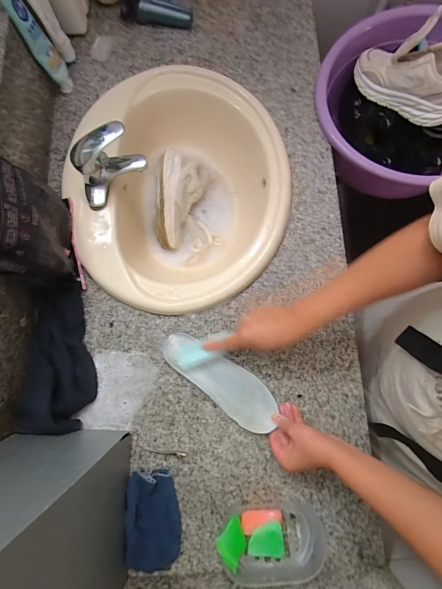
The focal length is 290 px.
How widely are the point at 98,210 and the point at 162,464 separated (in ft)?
1.59

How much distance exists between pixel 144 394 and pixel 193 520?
0.717 feet

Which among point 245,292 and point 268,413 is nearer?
point 268,413

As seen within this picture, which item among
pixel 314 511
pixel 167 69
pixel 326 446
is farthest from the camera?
pixel 167 69

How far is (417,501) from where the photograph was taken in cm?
33.6

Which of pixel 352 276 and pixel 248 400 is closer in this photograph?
pixel 352 276

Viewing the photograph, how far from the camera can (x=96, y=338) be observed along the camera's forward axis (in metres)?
0.55

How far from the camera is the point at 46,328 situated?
20.44 inches

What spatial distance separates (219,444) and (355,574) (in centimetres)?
27.4

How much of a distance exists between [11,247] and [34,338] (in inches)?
6.84

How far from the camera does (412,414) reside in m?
0.39

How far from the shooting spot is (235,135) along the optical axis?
0.67 metres

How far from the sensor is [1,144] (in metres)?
0.48

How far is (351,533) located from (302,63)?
3.084 feet

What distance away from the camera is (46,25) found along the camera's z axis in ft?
1.92

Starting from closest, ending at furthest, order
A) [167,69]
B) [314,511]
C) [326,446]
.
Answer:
[326,446] → [314,511] → [167,69]

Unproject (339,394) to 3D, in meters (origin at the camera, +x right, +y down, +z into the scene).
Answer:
(0.212, 0.179, 0.526)

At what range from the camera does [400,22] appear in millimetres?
653

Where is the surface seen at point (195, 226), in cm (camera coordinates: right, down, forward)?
(-6.0, -16.2, 70.0)

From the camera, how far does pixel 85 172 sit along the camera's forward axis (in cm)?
53.9

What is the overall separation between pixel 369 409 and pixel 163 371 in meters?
0.40

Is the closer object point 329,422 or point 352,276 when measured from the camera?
point 352,276

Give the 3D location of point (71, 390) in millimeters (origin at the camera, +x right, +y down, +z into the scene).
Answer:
(-259, 165, 510)
